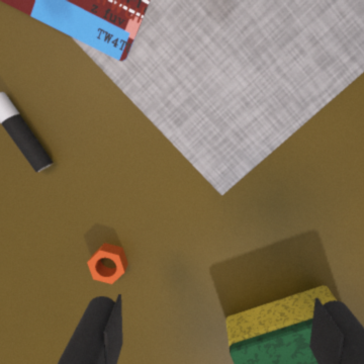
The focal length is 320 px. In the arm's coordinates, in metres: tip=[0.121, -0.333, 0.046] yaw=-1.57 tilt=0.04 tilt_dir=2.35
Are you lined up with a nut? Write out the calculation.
Nut: at (103, 270)
Going straight down, the gripper lands at: (209, 222)
Offset right in the picture ≈ -0.063 m
Offset up in the picture ≈ -0.030 m
Picture right, in the arm's axes = (cos(yaw), sin(yaw)) = (cos(-1.57), sin(-1.57)) = (0.001, -1.000)
Picture up, in the arm's axes = (-sin(yaw), cos(yaw)) = (1.000, 0.001)
Move = offset right × picture right + offset up × picture up = -0.063 × (0.001, -1.000) + (-0.030) × (1.000, 0.001) = (-0.030, 0.063) m
Target = tip + move = (0.121, -0.333) + (-0.030, 0.063) = (0.091, -0.270) m
Distance to move = √((-0.030)² + 0.063²) = 0.070 m
Lined up (within 0.02 m)? 0.070 ≥ 0.02, so no
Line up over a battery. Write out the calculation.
Battery: at (18, 130)
Going straight down, the gripper lands at: (209, 222)
Offset right in the picture ≈ -0.102 m
Offset up in the picture ≈ 0.052 m
Picture right, in the arm's axes = (cos(yaw), sin(yaw)) = (cos(-1.57), sin(-1.57)) = (0.001, -1.000)
Picture up, in the arm's axes = (-sin(yaw), cos(yaw)) = (1.000, 0.001)
Move = offset right × picture right + offset up × picture up = -0.102 × (0.001, -1.000) + 0.052 × (1.000, 0.001) = (0.052, 0.102) m
Target = tip + move = (0.121, -0.333) + (0.052, 0.102) = (0.173, -0.231) m
Distance to move = √(0.052² + 0.102²) = 0.114 m
Lined up already (within 0.02 m)? 0.114 ≥ 0.02, so no
